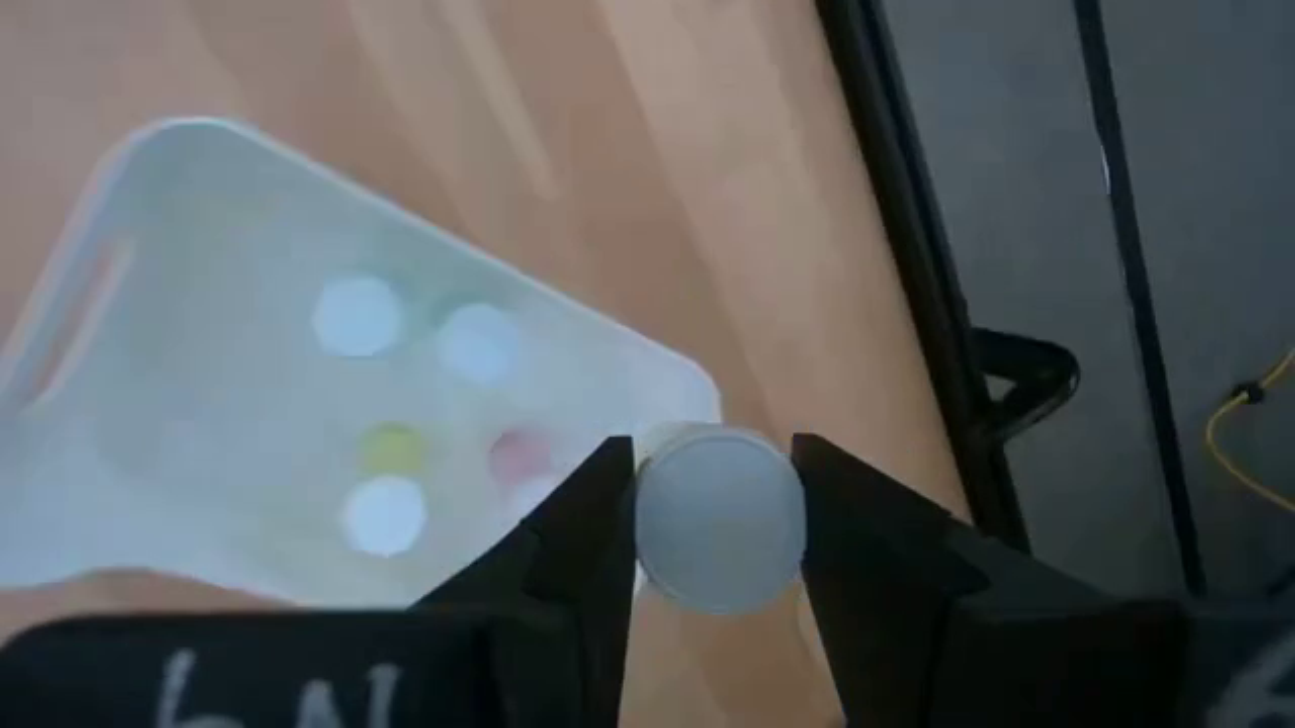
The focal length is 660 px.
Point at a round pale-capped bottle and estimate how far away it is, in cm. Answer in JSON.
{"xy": [713, 518], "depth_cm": 9.1}
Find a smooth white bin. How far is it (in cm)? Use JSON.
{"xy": [183, 304], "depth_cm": 24.0}
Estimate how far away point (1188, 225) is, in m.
1.128
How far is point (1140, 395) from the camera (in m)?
1.160
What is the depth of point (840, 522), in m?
0.082
